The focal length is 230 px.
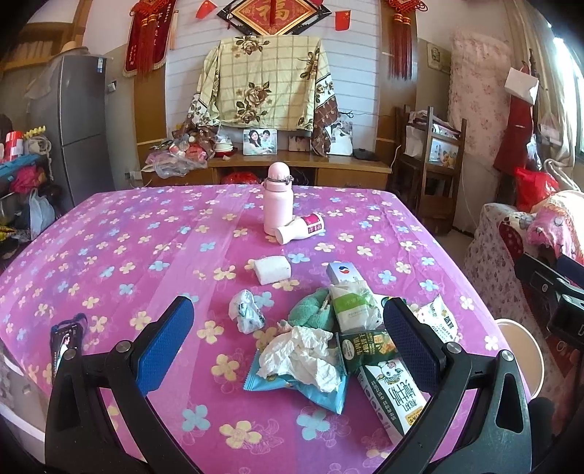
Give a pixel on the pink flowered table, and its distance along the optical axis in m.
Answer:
(110, 255), 0.431 m

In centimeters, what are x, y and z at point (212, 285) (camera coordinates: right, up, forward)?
(-13.8, -8.5, 38.2)

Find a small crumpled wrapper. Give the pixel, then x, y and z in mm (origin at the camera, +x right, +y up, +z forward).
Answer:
(246, 312), at (-59, -103, 298)

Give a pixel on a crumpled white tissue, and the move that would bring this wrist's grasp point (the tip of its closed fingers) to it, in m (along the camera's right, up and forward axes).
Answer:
[303,357], offset (0.016, -0.096, 0.092)

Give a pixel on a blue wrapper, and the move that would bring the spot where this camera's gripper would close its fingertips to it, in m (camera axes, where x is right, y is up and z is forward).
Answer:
(321,396), offset (0.036, -0.141, 0.073)

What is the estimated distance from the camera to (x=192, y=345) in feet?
0.89

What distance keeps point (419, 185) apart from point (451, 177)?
330mm

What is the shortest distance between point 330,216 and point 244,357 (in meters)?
0.46

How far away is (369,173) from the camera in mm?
1474

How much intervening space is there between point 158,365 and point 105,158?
6.852 ft

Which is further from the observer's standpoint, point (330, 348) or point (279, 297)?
point (279, 297)

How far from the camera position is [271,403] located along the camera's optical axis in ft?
0.69

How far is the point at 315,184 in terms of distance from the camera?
1544 mm

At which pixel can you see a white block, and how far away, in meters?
(272,270), 0.383 meters

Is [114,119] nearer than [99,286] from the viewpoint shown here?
No

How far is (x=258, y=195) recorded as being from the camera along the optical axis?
75.5 cm

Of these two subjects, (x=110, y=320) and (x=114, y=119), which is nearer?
(x=110, y=320)

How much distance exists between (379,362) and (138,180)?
7.475 ft

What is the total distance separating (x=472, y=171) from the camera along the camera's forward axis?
1.25m

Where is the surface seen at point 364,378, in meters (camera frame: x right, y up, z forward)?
(0.088, -0.164, 0.216)

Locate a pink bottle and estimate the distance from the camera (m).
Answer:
[278,199], 0.481 m

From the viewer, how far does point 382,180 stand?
1.50 meters

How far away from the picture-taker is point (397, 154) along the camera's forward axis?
1.61 metres
